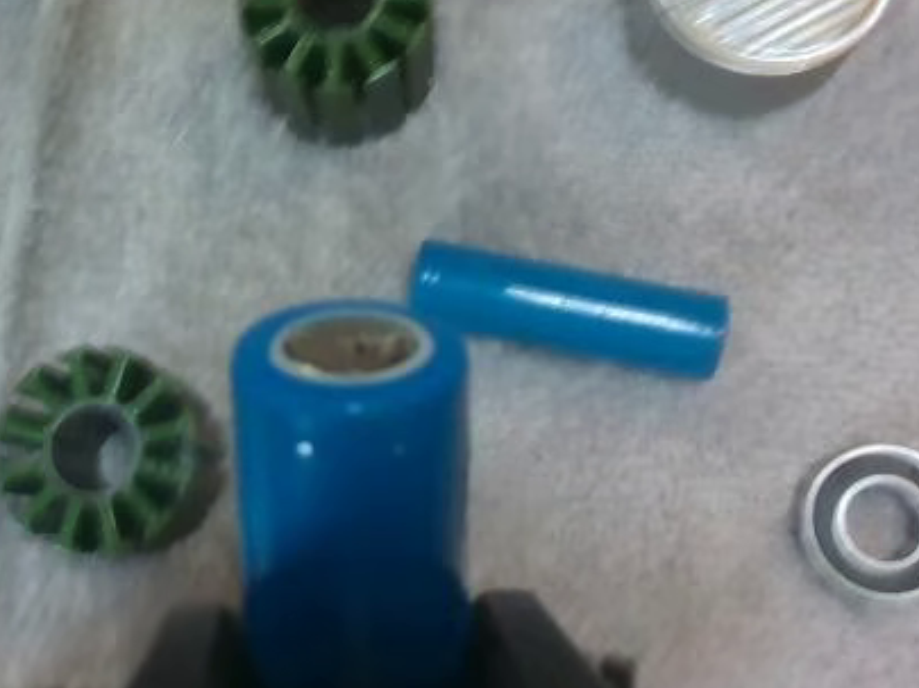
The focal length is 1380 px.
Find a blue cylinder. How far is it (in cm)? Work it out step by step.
Position in the image: (491, 294)
Edge pixels: (414, 279), (726, 340)
Apparent size = √((726 - 414)² + (340 - 279)²) = 318 px
Actual size ≈ 6.1 cm
Distance = focal length × actual size / apparent size = 1380 × 6.1 / 318 = 26.5 cm
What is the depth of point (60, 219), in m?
0.30
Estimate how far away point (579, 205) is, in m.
0.29
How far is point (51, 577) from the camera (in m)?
0.29
